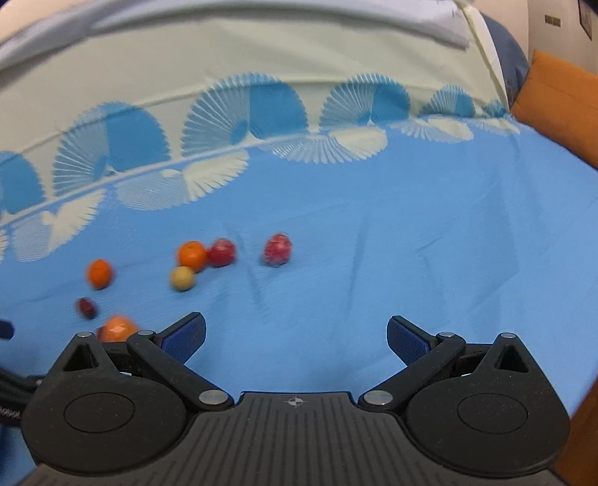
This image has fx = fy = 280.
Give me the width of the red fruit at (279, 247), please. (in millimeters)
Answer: 27 mm.
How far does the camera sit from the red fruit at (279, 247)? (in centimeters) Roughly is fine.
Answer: 28 cm.
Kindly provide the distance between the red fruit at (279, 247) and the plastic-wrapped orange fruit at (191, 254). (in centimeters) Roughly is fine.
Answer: 10 cm.
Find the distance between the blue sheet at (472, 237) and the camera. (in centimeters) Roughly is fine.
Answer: 30 cm.
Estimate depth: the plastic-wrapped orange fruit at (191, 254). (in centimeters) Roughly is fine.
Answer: 29 cm.
